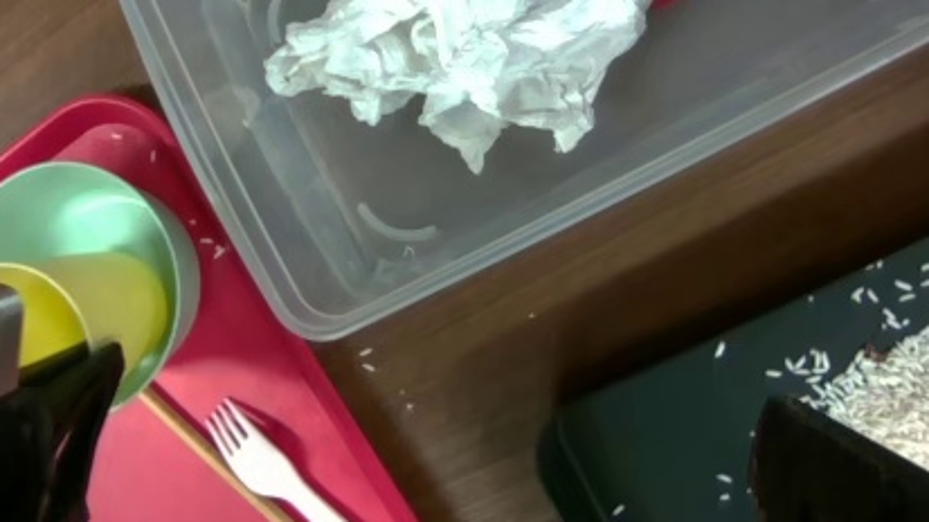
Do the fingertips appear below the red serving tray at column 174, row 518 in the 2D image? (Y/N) N
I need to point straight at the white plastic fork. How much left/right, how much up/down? 2.7 inches left, 8.4 inches down
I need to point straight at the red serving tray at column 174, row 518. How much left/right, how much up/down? 4.6 inches left, 9.8 inches down
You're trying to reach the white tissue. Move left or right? right
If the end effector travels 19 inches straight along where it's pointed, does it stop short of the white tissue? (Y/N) N
